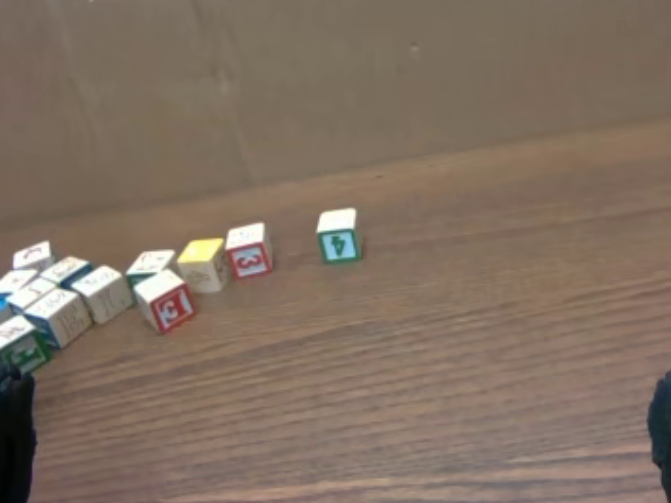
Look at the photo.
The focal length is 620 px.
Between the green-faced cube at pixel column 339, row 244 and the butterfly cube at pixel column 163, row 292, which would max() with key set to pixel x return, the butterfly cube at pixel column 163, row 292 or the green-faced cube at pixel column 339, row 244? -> The green-faced cube.
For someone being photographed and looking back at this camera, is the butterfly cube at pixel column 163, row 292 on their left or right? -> Right.
